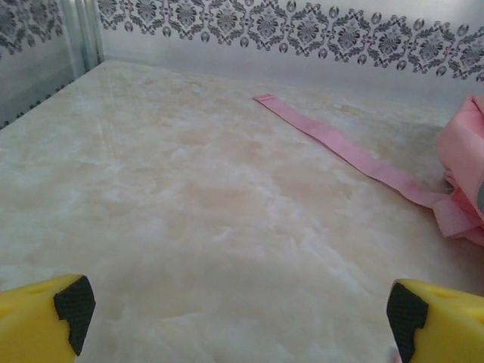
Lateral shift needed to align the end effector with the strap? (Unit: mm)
right: 159 millimetres
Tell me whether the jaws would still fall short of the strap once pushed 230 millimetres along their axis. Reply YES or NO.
NO
